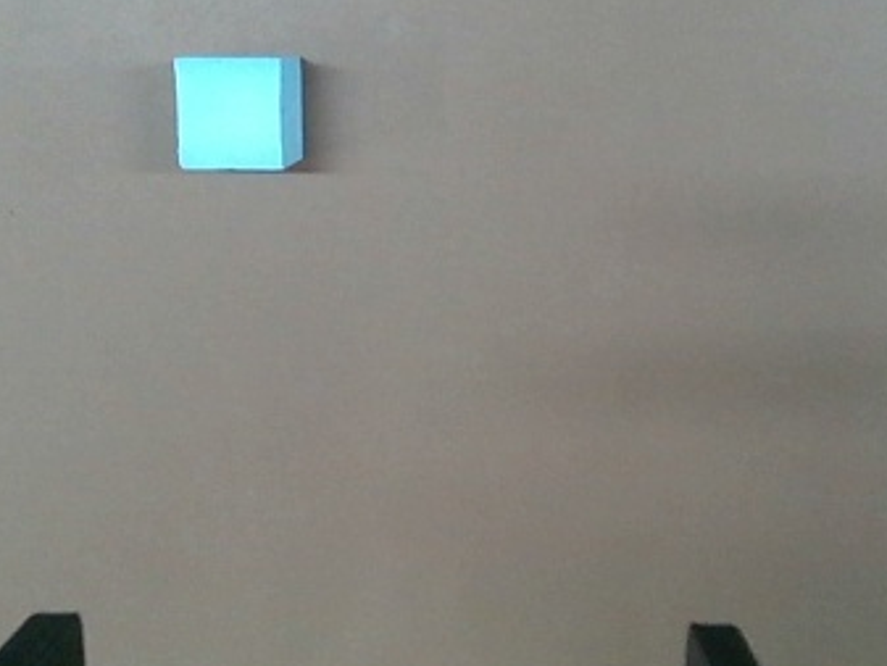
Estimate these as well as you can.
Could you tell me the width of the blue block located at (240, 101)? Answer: Approximately 67 millimetres
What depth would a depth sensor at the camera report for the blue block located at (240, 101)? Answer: Approximately 552 millimetres
